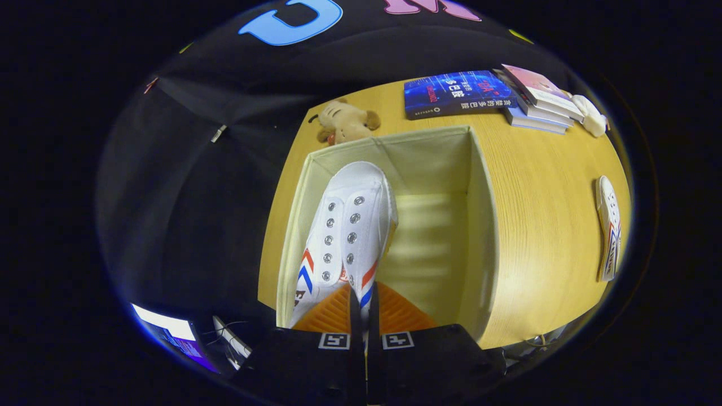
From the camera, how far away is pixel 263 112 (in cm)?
68.0

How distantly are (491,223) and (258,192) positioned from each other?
920 millimetres

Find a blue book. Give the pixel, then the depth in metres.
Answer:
(457, 93), 0.296 metres

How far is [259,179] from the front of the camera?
79.6cm

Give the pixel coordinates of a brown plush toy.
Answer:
[345,121]

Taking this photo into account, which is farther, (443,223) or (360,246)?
(443,223)

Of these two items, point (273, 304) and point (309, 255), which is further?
point (273, 304)

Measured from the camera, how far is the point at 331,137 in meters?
0.406

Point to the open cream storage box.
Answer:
(479, 186)

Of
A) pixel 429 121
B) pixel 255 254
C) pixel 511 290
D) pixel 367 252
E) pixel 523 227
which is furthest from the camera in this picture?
pixel 255 254

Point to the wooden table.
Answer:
(541, 225)

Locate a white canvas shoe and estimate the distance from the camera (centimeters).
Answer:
[345,225], 14.4 centimeters

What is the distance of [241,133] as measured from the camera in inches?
27.24

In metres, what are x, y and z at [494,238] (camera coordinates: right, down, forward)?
(0.089, 0.022, 0.105)

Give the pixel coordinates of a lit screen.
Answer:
(169,332)

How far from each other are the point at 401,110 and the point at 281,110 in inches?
24.55

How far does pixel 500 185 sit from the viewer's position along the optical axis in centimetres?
25.8

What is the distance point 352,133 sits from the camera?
1.291ft

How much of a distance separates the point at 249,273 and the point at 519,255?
957 mm

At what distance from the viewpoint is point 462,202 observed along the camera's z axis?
280 mm

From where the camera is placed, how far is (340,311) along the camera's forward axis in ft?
0.318

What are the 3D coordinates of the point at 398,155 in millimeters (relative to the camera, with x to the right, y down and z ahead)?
(38, -75, 208)
